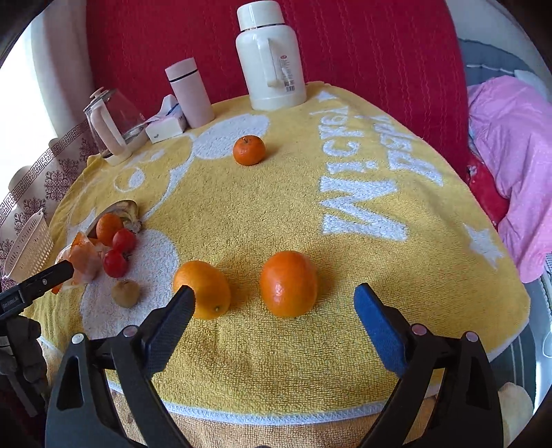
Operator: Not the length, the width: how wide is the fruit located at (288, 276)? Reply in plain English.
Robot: The real width of the fruit located at (288, 276) is roughly 3.4 cm.
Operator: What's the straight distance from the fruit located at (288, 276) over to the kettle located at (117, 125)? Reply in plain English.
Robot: The fruit located at (288, 276) and the kettle located at (117, 125) are 54.6 cm apart.
